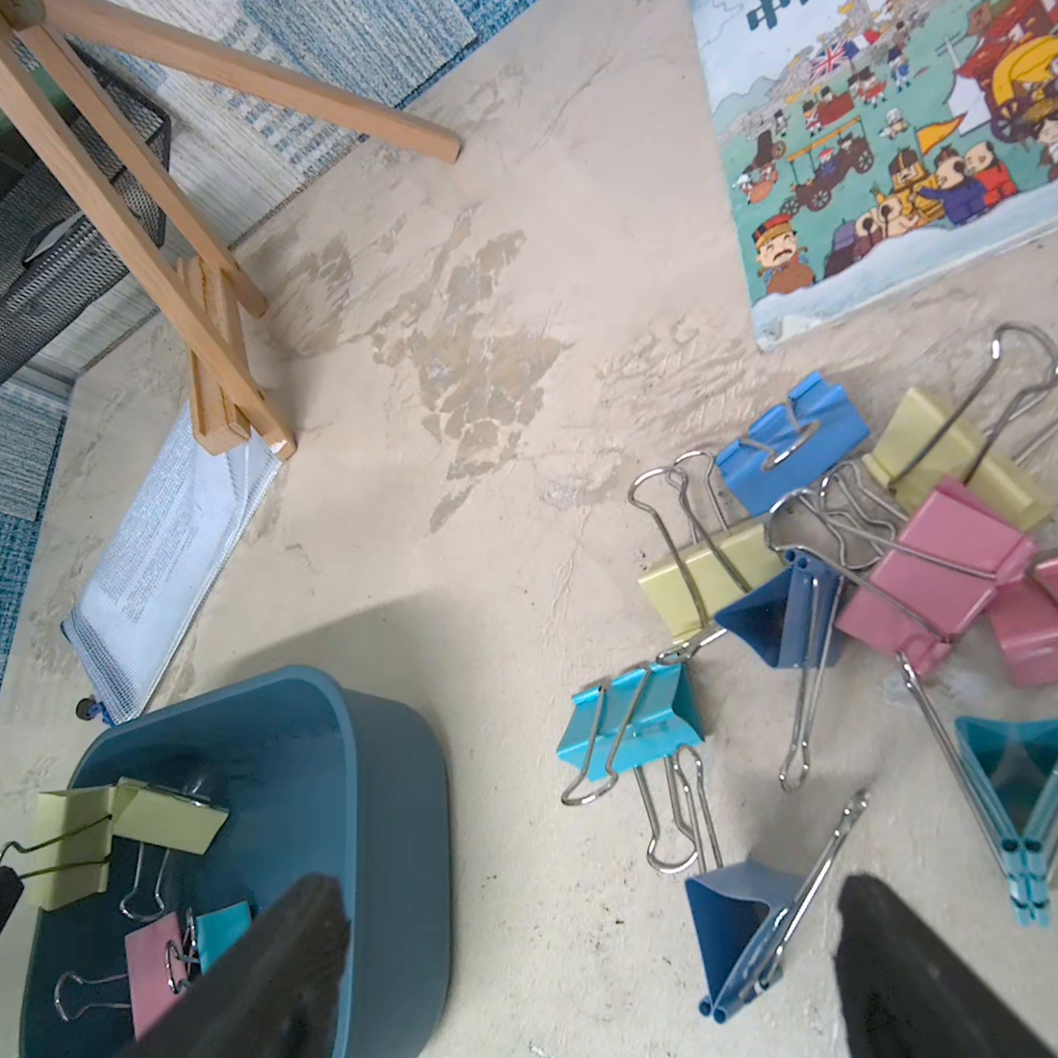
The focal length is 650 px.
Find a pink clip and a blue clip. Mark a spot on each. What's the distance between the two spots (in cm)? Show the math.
Pink clip: pixel (973, 557), depth ≈ 19.1 cm
Blue clip: pixel (813, 428), depth ≈ 20.3 cm
Gap in the image plane ≈ 5.7 cm
Depth gap = 20.3 − 19.1 = 1.2 cm
Total distance = √(gap in the image plane² + depth gap²) = √(5.7² + 1.2²) = 5.8 cm
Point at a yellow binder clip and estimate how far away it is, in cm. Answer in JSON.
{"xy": [928, 444], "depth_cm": 21.1}
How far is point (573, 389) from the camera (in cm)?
32.8
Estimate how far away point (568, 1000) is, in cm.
24.4
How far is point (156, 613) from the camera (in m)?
0.49
